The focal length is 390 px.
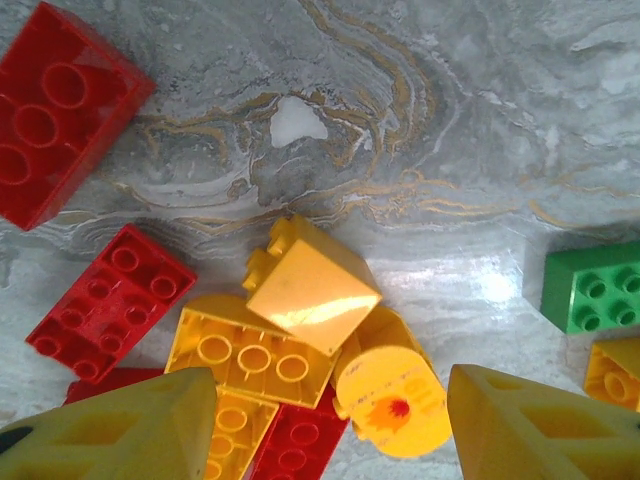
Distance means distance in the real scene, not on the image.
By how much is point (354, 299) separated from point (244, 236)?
0.175 feet

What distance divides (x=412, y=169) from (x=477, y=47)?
0.050 m

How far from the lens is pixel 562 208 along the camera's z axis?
0.171 metres

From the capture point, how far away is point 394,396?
15.7 cm

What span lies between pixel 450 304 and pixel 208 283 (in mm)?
110

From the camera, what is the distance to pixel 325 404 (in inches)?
6.69

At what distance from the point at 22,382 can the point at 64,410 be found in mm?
142

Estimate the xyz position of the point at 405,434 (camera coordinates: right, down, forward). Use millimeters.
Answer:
(34, 82, 165)

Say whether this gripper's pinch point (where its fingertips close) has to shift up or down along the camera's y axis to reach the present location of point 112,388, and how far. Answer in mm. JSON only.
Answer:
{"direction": "down", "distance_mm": 29}

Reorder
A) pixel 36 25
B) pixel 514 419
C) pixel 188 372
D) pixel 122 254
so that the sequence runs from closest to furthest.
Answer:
pixel 514 419 → pixel 188 372 → pixel 36 25 → pixel 122 254

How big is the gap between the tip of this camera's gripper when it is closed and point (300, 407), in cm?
8.5

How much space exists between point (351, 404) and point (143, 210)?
113 millimetres

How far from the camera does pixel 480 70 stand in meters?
0.148

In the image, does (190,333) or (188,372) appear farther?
(190,333)

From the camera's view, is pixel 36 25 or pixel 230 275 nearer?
pixel 36 25

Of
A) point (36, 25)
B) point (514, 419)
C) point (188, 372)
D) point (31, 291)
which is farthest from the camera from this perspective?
point (31, 291)

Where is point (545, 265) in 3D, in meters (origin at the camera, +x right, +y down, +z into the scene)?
(0.102, 0.011, 0.180)

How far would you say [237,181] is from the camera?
0.153m

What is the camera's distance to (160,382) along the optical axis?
0.082 metres

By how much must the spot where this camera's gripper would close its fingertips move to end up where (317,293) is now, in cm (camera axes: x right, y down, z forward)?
(-0.4, -1.7, 4.5)

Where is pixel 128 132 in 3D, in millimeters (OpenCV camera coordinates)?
(-72, -40, 143)

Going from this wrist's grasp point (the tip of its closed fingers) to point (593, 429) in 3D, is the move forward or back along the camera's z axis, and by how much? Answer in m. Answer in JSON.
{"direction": "back", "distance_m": 0.028}

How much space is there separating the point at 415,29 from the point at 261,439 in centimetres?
17.5

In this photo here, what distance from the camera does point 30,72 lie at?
4.64 inches

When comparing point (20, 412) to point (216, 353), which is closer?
point (216, 353)

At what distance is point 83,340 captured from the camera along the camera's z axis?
15.1 centimetres

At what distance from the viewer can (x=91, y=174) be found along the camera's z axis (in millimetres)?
147
